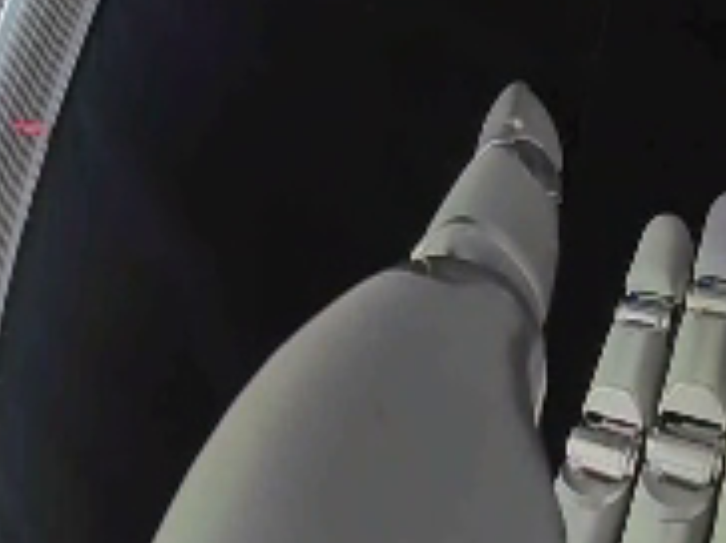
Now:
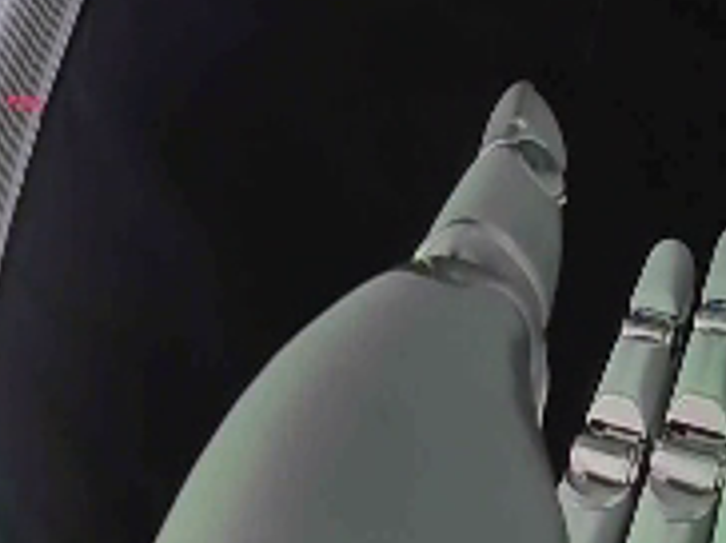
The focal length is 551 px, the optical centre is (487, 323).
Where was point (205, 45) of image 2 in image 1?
[212, 69]
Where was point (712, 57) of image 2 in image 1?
[716, 78]
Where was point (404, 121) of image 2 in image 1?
[411, 145]
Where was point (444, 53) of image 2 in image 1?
[450, 77]
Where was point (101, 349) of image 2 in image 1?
[109, 371]
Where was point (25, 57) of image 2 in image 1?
[33, 80]
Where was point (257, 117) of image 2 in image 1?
[264, 141]
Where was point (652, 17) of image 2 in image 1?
[656, 39]
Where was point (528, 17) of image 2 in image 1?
[533, 41]
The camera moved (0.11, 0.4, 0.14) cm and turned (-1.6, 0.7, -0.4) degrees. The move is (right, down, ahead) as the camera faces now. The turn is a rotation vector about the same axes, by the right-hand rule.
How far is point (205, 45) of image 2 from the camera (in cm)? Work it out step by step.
Match in image 1: (212, 69)
Lens distortion: too large to triangulate
Depth by eye ≈ 83.1 cm
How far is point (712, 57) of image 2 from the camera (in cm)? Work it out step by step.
Match in image 1: (716, 78)
Lens distortion: too large to triangulate
Depth by eye ≈ 60.8 cm
